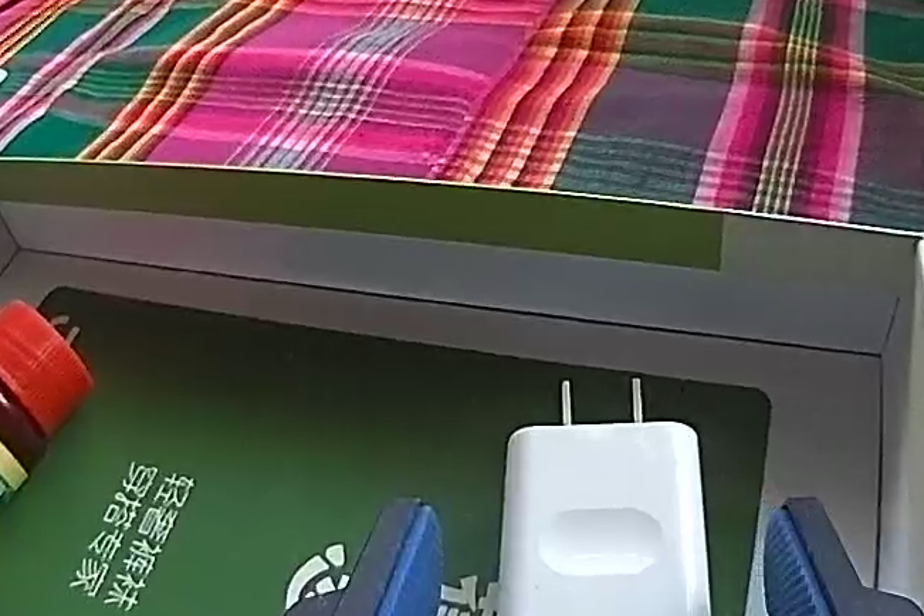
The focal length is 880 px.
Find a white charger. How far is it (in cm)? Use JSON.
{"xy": [603, 568], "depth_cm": 12.8}
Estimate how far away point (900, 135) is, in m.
0.234
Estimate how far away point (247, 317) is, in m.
0.195
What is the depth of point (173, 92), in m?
0.269
